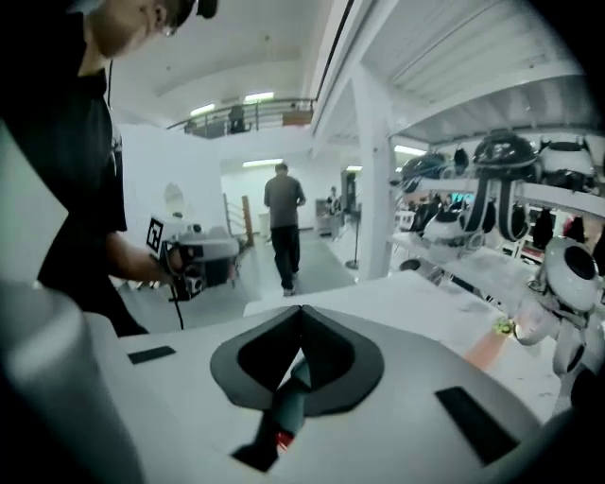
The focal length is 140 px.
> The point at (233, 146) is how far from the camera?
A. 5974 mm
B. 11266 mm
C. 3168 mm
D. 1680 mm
C
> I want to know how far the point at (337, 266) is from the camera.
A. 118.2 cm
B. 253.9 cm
B
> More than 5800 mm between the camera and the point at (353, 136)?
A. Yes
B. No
B
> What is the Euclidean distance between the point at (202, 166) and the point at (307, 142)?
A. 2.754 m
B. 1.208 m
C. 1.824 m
A
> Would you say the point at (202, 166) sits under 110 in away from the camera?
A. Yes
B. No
A
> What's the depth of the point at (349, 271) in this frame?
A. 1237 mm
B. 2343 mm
B
